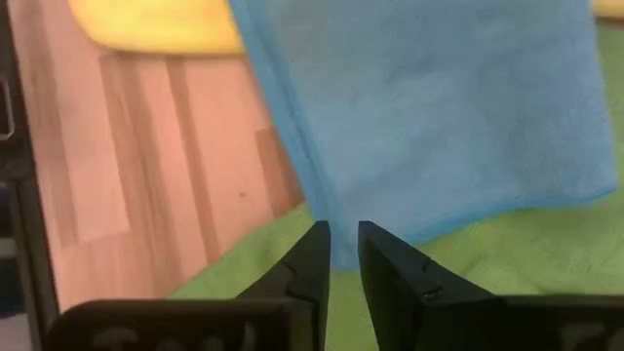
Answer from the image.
| claw alignment to the blue towel near (434, 97) (mm; use signs: + is right and up) | 51, 38 |
| the green towel near (542, 252) depth along approach from the gripper tips (mm) | 35 |
| the green towel near (542, 252) lateral displacement from the gripper axis (mm; count right as positive) | 101 |
| offset from gripper axis to the yellow towel near (152, 25) (mm; count right and up as positive) | -107, 75 |
